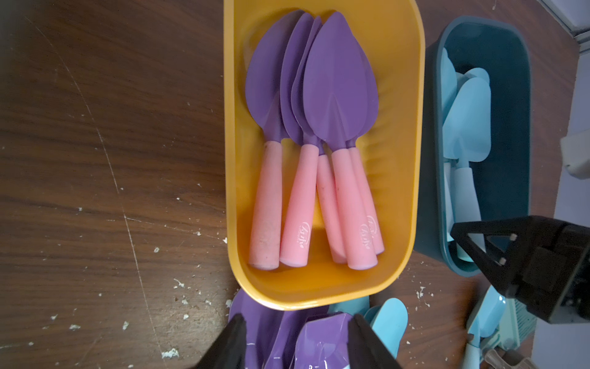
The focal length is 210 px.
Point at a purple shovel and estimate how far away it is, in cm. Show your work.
Position in the image: (263, 77)
Edge pixels: (252, 266), (277, 21)
Span in the image = √((277 − 252)² + (266 − 21)²) = 246 px
Real span ≈ 19.1 cm
Distance = focal length × real span / span in the image = 210 × 19.1 / 246 = 16.3 cm
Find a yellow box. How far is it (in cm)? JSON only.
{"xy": [386, 22], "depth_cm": 19.3}
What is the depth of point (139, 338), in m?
0.176
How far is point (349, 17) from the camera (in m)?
0.196
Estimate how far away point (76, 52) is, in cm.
15.1
